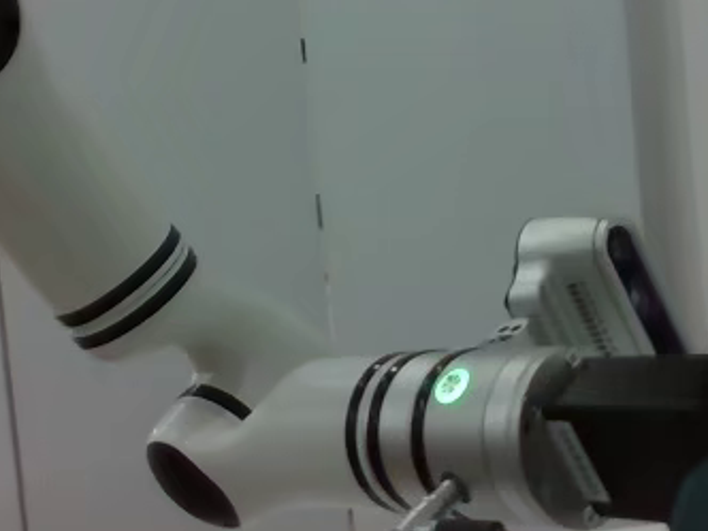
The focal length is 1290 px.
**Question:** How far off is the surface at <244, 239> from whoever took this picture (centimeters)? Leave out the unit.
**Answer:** 155.4

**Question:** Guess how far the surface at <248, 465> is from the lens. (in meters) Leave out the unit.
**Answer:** 0.493

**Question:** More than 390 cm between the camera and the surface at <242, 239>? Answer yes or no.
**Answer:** no

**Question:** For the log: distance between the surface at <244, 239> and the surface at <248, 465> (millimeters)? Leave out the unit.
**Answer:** 1071

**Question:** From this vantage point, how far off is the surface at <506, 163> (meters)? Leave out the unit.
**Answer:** 1.503

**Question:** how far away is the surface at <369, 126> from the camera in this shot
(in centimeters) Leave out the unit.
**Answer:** 152.0

